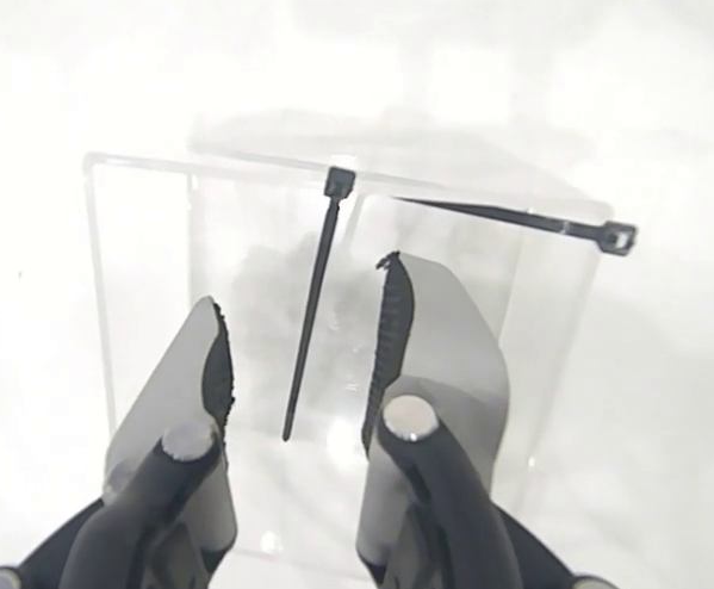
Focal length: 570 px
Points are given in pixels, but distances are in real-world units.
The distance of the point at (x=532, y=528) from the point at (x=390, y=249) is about 9.9 cm.
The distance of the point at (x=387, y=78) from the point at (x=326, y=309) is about 6.0 cm.
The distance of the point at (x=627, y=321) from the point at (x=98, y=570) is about 13.2 cm.
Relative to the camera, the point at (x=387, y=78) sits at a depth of 12.8 cm.
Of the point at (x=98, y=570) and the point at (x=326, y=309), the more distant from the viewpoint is the point at (x=326, y=309).
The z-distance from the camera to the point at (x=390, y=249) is 14.2 cm.
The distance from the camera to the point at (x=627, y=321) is 14.4 cm.
